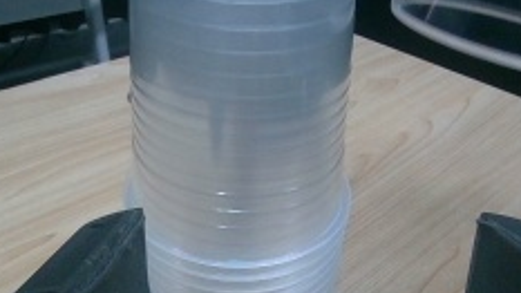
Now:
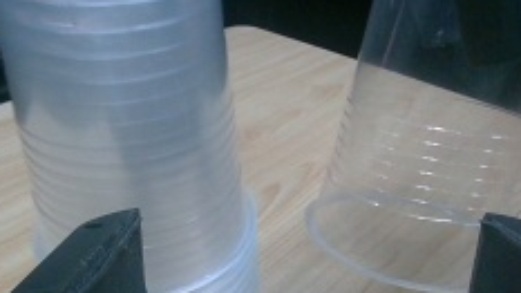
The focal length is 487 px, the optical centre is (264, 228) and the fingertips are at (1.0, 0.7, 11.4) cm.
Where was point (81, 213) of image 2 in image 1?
[177, 178]
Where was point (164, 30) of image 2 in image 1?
[301, 4]
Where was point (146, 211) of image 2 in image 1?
[245, 176]
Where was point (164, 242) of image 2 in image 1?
[262, 208]
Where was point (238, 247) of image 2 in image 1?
[328, 228]
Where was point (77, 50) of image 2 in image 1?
[208, 19]
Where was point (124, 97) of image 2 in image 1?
[245, 70]
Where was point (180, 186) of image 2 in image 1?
[283, 154]
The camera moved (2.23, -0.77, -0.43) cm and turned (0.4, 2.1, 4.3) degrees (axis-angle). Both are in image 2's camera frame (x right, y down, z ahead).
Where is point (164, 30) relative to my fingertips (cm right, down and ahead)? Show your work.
Same point in image 1: (301, 4)
Lens distortion: small
With the camera's turn undone = (301, 4) rotated by (-0.4, -2.1, -4.3) degrees = (266, 7)
Shift in x = 266 - 164 = 102 px
Pixels from centre = 266 - 264 = 2 px
Depth = (focal length * move right - pixels from centre * move ahead) / shift = (487 * 2.23 - 2 * (-0.43)) / 102 = (1086.01 - (-0.86)) / 102 = 1086.87 / 102 = 10.7 cm
Right of the camera = (x - centre x) * depth / focal length = (164 - 264) * 10.7 / 487 = -2.2 cm
Down from the camera = (y - centre y) * depth / focal length = (30 - 228) * 10.7 / 487 = -4.4 cm
Offset = (right, down, depth) - fingertips = (-2.2, -4.4, 10.7) - (1.0, 0.7, 11.4) = (-3.2, -5.1, -0.7) cm
Is that point where the fingertips would close? no
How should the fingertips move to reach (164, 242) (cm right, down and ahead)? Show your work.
Same point in image 1: (262, 208)
Lens distortion: small
With the camera's turn undone = (262, 208) rotated by (-0.4, -2.1, -4.3) degrees = (243, 212)
Shift in x = 243 - 164 = 79 px
Pixels from centre = 243 - 264 = -21 px
Depth = (focal length * move right - pixels from centre * move ahead) / shift = (487 * 2.23 - (-21) * (-0.43)) / 79 = (1086.01 - 9.03) / 79 = 1076.98 / 79 = 13.6 cm
Right of the camera = (x - centre x) * depth / focal length = (164 - 264) * 13.6 / 487 = -2.8 cm
Down from the camera = (y - centre y) * depth / focal length = (242 - 228) * 13.6 / 487 = 0.4 cm
Offset = (right, down, depth) - fingertips = (-2.8, 0.4, 13.6) - (1.0, 0.7, 11.4) = (-3.8, -0.3, 2.2) cm
Is that point where the fingertips would close? no
